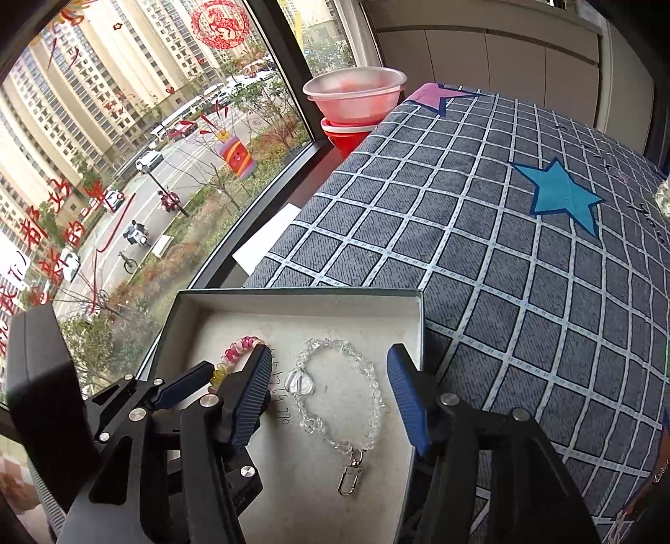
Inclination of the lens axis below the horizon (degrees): 53°
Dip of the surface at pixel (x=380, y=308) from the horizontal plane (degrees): 73°
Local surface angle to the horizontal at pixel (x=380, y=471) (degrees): 1°
